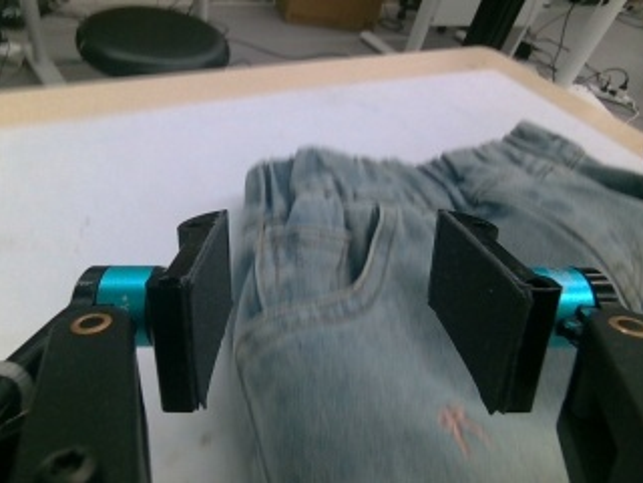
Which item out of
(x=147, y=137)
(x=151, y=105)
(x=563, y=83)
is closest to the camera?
(x=147, y=137)

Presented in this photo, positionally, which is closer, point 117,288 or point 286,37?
point 117,288

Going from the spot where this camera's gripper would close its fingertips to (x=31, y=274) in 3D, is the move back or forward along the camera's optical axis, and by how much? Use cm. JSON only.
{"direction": "forward", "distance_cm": 6.2}

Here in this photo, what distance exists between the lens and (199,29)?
946 millimetres

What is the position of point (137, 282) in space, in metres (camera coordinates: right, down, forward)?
(-0.034, 0.008, 0.078)

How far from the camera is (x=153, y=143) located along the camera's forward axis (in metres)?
0.26

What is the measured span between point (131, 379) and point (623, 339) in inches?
2.80

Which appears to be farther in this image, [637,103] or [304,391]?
[637,103]

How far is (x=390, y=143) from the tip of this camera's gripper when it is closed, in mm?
221

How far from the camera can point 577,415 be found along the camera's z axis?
0.07 meters

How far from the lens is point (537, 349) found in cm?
7.6

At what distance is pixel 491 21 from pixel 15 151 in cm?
128.9

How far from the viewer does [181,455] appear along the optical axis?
0.467 feet

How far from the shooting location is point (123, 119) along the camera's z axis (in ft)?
0.87

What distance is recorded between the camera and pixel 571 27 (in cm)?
235.6

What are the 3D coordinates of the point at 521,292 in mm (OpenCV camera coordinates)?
(33, 9, 75)

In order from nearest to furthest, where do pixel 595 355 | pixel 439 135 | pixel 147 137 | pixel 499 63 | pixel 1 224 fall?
pixel 595 355 → pixel 1 224 → pixel 147 137 → pixel 439 135 → pixel 499 63

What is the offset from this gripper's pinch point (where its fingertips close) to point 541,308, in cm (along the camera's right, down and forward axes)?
(3.4, 0.4, -4.0)

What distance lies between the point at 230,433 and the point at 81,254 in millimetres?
104

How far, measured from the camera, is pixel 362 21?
2407 mm

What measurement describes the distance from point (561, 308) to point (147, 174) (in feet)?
0.70

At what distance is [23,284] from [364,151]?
0.705ft

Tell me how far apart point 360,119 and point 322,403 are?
0.794 feet

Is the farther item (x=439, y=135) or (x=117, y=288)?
(x=439, y=135)

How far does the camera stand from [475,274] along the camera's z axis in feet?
0.29

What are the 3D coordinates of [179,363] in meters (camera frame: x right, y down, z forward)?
(-0.025, 0.022, 0.076)

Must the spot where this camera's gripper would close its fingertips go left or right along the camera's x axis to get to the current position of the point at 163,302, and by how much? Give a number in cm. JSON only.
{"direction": "left", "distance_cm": 2.9}
